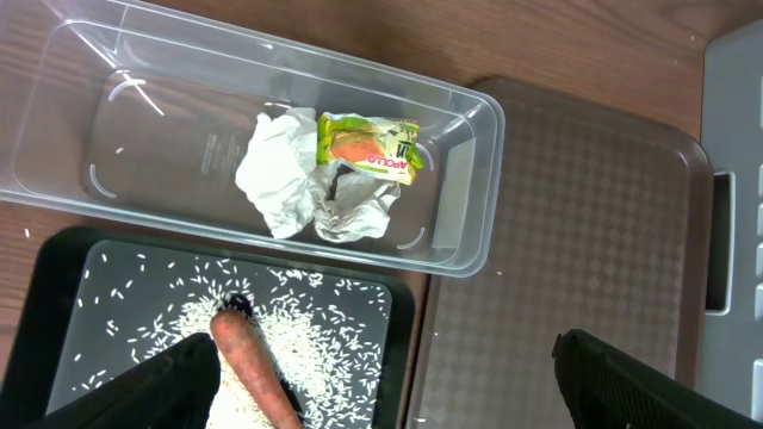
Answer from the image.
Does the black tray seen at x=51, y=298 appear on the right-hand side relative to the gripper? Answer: Nope
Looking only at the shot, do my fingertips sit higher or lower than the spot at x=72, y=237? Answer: Lower
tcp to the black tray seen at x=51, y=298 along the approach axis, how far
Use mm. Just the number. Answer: 155
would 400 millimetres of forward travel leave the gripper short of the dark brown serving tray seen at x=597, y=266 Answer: Nope
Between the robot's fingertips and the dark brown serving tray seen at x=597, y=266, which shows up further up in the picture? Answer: The dark brown serving tray seen at x=597, y=266
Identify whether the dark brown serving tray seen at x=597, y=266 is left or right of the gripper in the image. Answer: right
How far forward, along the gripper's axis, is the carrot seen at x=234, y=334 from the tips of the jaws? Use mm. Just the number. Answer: 151
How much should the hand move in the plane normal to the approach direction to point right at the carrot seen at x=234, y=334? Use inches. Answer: 4.5 to the left, then 5.4 down
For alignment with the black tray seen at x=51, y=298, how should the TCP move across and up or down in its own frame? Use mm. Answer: 245 to the left, then 107 down
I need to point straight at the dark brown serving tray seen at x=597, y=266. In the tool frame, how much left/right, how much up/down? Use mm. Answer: 218 to the right, then 148 down
